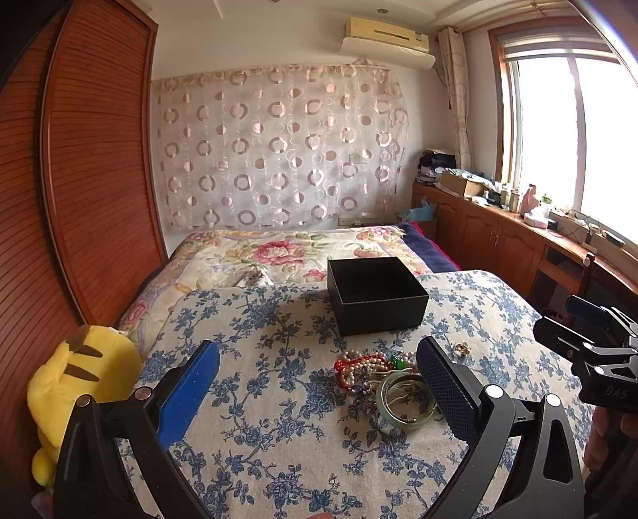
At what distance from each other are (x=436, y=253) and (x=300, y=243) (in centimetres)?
75.7

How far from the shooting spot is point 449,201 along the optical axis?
1710 mm

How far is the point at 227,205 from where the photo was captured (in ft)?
6.65

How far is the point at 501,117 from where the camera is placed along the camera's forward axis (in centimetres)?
127.3

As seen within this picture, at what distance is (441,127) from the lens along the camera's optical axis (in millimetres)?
1943

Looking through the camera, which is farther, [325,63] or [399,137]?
[399,137]

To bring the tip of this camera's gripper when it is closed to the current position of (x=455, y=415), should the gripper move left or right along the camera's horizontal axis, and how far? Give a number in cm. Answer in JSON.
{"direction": "right", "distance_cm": 4.9}

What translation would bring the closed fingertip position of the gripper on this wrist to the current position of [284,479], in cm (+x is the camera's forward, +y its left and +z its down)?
(2.9, 3.1, 15.1)

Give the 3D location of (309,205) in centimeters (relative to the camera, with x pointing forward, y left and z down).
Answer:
(216.0, 8.0, -59.3)

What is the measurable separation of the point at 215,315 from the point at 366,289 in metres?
0.26

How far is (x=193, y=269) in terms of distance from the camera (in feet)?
3.29

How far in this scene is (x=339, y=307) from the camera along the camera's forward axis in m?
0.33

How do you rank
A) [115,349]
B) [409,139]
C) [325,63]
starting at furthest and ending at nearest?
1. [409,139]
2. [325,63]
3. [115,349]

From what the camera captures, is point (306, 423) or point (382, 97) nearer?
point (306, 423)

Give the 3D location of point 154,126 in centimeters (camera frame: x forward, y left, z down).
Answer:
(153.3, 146.1, -129.3)

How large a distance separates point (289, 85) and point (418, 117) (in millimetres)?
1239

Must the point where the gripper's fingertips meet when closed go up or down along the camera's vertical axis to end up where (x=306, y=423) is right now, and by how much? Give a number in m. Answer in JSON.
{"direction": "down", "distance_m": 0.120}

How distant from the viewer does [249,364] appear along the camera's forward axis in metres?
0.28

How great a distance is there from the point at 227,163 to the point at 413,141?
1.73 metres

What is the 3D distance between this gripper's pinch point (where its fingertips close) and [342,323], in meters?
0.20

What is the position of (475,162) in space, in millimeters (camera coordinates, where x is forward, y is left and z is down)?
(1740, -1426, -995)

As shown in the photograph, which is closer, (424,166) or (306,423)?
(306,423)

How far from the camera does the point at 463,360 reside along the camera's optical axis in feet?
0.90

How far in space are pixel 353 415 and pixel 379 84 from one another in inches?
94.66

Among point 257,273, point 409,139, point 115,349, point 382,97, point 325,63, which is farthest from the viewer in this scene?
point 409,139

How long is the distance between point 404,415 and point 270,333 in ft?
0.69

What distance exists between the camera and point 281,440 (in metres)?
0.20
